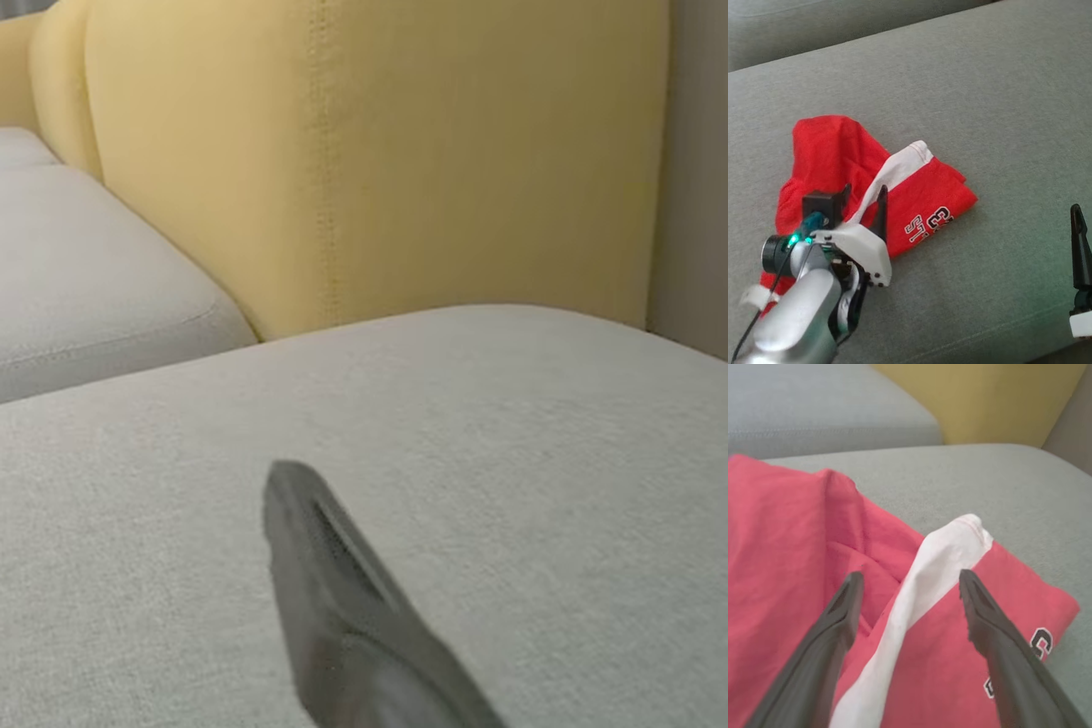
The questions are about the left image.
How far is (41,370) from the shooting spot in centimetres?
66.7

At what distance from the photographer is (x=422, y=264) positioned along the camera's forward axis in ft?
2.340

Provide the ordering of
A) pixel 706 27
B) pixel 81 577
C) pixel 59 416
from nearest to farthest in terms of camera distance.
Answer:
1. pixel 81 577
2. pixel 59 416
3. pixel 706 27

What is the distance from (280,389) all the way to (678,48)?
1.613 ft

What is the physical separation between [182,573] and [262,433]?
4.55 inches

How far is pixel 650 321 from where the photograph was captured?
0.862 meters

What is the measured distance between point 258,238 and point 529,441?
1.370 feet

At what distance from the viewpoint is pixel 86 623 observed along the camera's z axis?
277mm

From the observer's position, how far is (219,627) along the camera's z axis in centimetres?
28.0

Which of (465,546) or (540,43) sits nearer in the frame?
(465,546)

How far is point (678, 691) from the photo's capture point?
0.881 feet

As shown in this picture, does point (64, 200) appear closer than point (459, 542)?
No

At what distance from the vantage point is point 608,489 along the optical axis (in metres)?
0.364

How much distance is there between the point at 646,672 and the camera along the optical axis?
0.898 feet

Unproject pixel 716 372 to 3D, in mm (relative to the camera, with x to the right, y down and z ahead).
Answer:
(169, 6, 494)

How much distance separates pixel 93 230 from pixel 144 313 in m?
0.303

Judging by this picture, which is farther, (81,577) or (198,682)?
(81,577)

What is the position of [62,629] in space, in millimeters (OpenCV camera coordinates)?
(-103, 94, 275)

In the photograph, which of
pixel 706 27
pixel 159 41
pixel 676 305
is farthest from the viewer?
pixel 159 41

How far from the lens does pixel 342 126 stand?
66.0 cm

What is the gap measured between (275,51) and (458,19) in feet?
0.429

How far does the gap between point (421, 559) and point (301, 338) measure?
278mm

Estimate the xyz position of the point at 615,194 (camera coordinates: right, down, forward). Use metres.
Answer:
(0.189, -0.132, 0.767)
